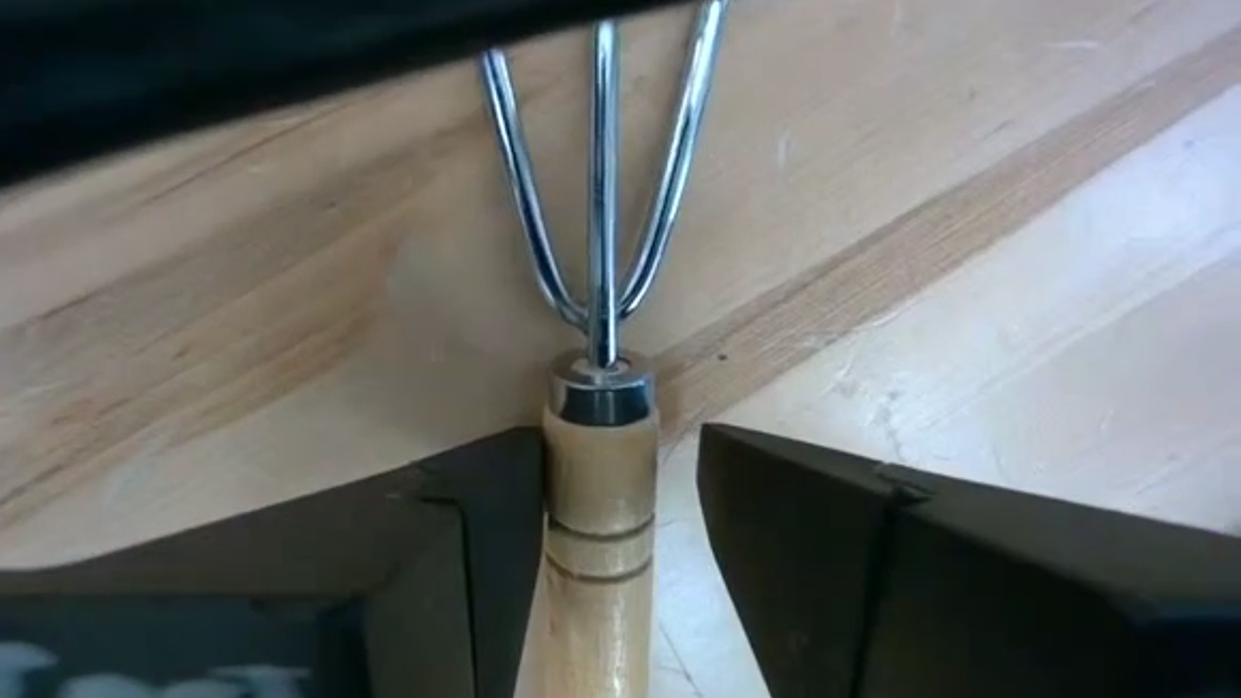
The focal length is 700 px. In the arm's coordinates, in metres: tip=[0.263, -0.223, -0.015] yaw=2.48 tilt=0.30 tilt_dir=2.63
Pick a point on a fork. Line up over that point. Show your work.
Fork: at (600, 525)
Where the gripper would land: (625, 459)
Gap right in the image ~ -0.007 m
Gap up in the image ~ -0.008 m
Image right, in the arm's axes = (cos(yaw), sin(yaw)) = (cos(2.48), sin(2.48)) = (-0.789, 0.614)
Image up, in the arm's axes = (-sin(yaw), cos(yaw)) = (-0.614, -0.789)
Move = gap right * image right + gap up * image up = -0.007 * (-0.789, 0.614) + (-0.008) * (-0.614, -0.789) = (0.010, 0.002) m
Target = tip + move = (0.263, -0.223) + (0.010, 0.002) = (0.273, -0.221) m
Length of the move = sqrt(0.010**2 + 0.002**2) = 0.010 m
Lined up before the move (within 0.02 m)? 0.010 < 0.02, so yes
